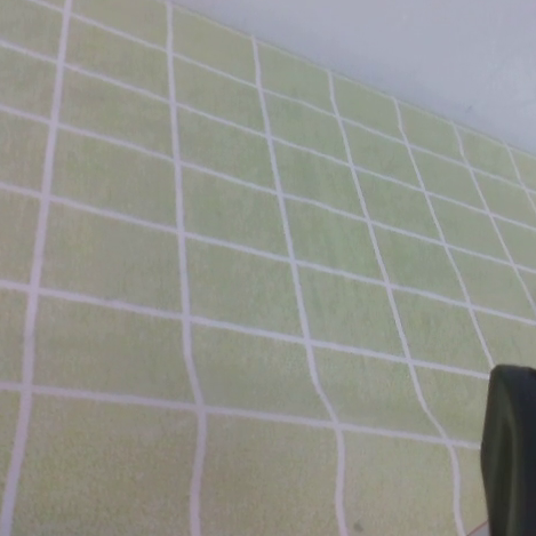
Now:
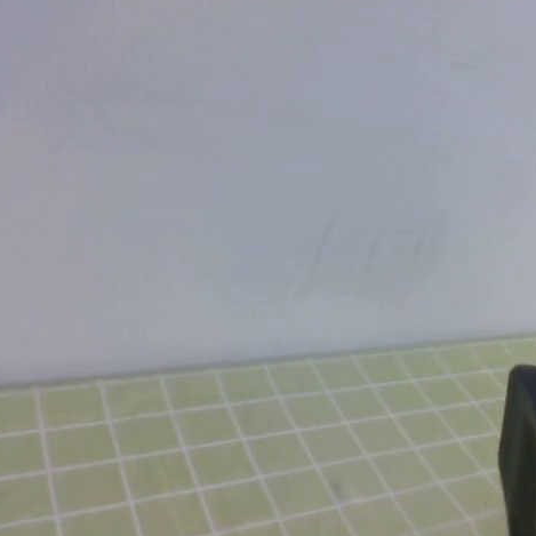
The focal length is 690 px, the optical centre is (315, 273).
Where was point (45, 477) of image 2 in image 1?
[167, 107]
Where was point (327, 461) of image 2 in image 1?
[528, 265]
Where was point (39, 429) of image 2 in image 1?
[166, 48]
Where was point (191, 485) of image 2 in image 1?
[358, 211]
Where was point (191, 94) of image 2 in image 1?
out of view
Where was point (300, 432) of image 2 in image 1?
[495, 218]
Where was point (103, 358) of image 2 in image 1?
[269, 8]
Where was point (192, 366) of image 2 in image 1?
[369, 82]
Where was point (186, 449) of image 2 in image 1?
[356, 168]
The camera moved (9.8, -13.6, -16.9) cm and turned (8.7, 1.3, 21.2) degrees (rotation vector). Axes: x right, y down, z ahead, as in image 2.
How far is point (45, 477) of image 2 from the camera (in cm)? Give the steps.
In image 1: (167, 107)
Lens distortion: small
Without the rotation = (167, 107) rotated by (-8.7, -1.3, -21.2) degrees = (123, 278)
Shift in y = 278 - 477 = -199 px
Pixels from centre = 278 - 273 = 5 px
Depth = (focal length · move down - pixels from centre · move ahead) / shift = (690 · (-13.6) - 5 · (-16.9)) / (-199) = (-9384 - (-84.5)) / (-199) = -9299.5 / (-199) = 46.7 cm
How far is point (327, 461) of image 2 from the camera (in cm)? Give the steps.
In image 1: (528, 265)
Lens distortion: small
Without the rotation = (528, 265) rotated by (-8.7, -1.3, -21.2) degrees = (513, 294)
Shift in x = 513 - 327 = 186 px
Pixels from centre = 513 - 315 = 198 px
Depth = (focal length · move right - pixels from centre · move ahead) / shift = (690 · 9.8 - 198 · (-16.9)) / 186 = (6762 - (-3346.2)) / 186 = 10108.2 / 186 = 54.3 cm
